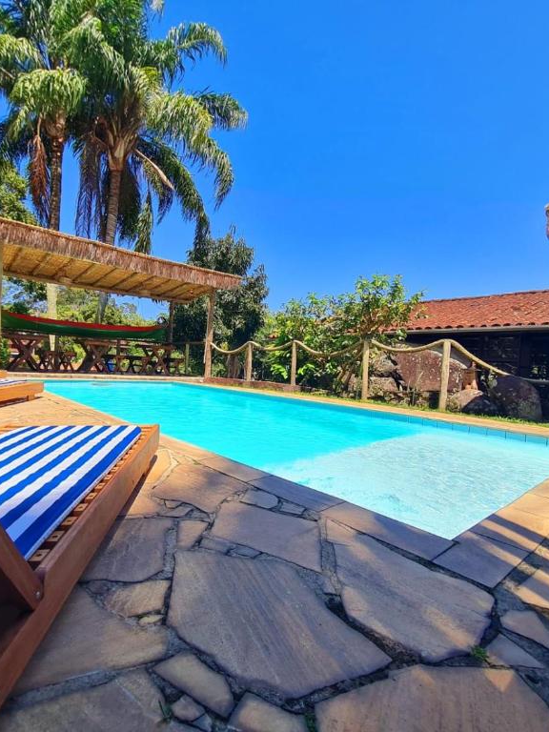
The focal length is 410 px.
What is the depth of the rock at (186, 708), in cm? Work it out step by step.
Endpoints: (175, 701), (197, 719)
Real span ~ 6.6 cm
Span in pixels = sqrt((197 - 175)**2 + (719 - 701)**2) = 28 px
Depth = focal length * real span / span in pixels = 410 * 6.6 / 28 = 96.6 cm
